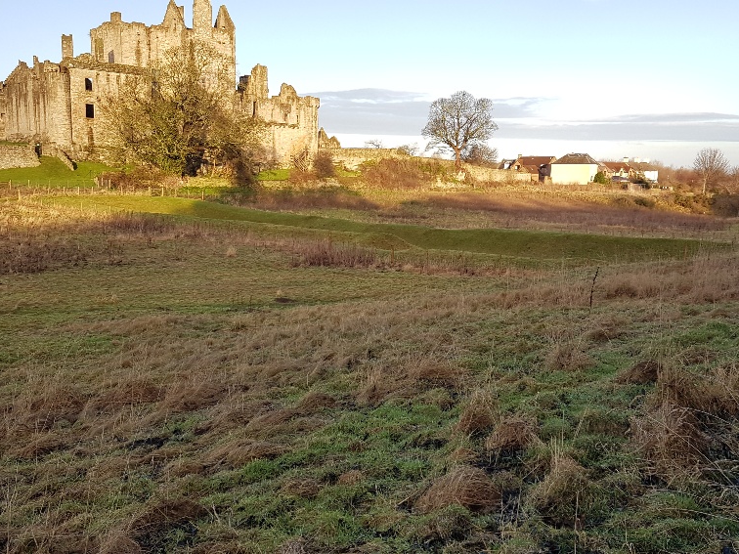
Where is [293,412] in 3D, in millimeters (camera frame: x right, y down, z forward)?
(-917, 1647, 8029)

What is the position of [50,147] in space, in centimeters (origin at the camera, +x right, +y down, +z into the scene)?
(-2557, -1042, 5335)

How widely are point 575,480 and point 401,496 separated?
4.50ft

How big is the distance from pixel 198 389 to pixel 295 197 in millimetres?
43958

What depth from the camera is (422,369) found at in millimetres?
8843

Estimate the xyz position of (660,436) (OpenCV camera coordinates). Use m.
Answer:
(2.36, 1.29, 5.33)

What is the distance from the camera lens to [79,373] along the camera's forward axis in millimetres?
10963

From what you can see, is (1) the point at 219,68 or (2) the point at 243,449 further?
(1) the point at 219,68

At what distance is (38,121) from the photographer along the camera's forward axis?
56.2 meters

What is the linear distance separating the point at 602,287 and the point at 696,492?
11597mm

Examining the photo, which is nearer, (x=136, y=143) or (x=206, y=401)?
(x=206, y=401)

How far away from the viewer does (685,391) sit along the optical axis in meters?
6.12

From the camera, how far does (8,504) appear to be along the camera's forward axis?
19.4ft

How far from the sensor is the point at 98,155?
5474 centimetres

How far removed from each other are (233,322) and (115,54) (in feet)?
178

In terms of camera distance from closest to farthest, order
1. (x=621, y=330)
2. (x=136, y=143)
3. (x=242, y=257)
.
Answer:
(x=621, y=330) < (x=242, y=257) < (x=136, y=143)

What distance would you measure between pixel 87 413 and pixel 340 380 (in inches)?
135

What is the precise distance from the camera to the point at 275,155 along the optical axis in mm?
65507

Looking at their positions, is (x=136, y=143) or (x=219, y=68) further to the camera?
(x=219, y=68)

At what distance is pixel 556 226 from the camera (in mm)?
40256

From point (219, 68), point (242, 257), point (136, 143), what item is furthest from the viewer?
point (219, 68)

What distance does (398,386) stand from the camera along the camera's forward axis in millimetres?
8543

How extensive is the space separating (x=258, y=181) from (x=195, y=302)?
130ft
